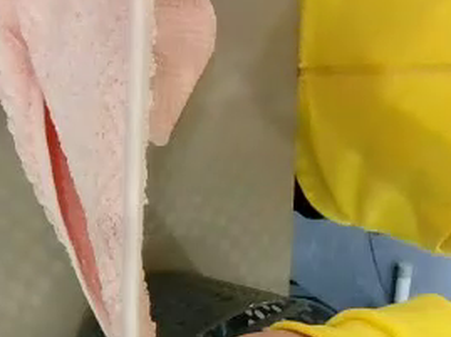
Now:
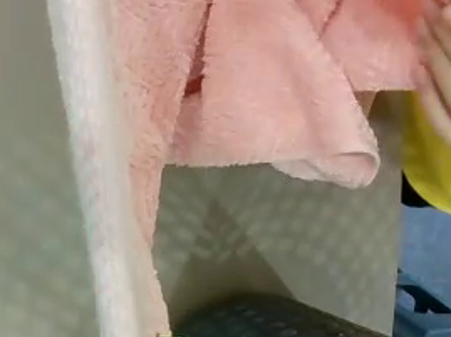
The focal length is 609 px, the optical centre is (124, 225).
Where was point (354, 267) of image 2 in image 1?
[254, 254]
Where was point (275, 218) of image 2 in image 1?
[188, 210]
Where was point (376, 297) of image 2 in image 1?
[273, 281]
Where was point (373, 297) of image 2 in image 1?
[270, 281]
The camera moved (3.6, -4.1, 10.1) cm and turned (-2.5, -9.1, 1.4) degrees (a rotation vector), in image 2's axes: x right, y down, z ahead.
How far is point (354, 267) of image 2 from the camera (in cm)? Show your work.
In image 1: (254, 254)
Lens distortion: too large to triangulate
Depth by eye: about 55.5 cm
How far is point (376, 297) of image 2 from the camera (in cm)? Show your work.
In image 1: (273, 281)
Lens distortion: too large to triangulate
Depth by eye: about 56.9 cm
